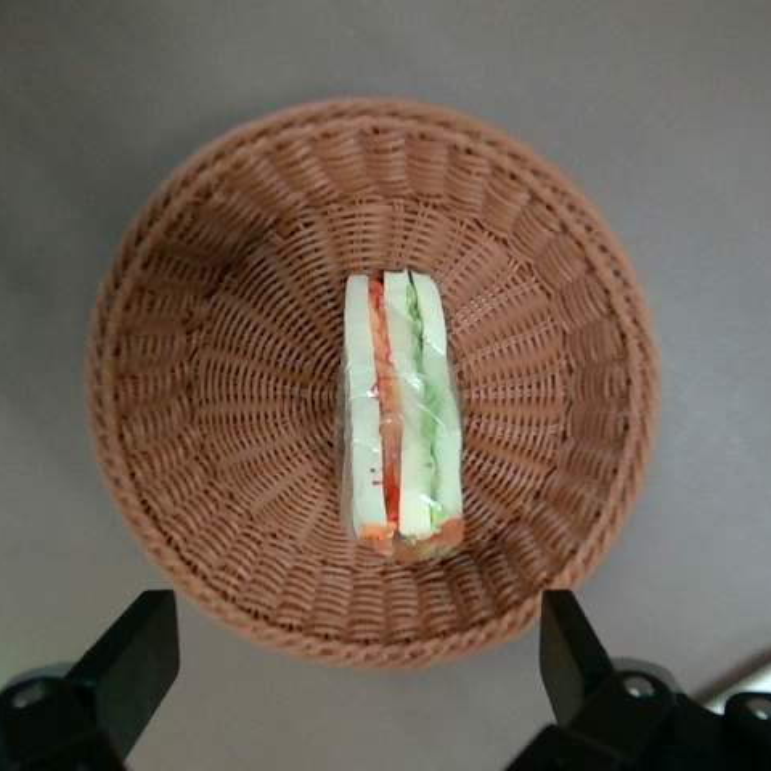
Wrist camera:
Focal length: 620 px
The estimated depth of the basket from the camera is 0.353 m.
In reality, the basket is 0.287 m wide.
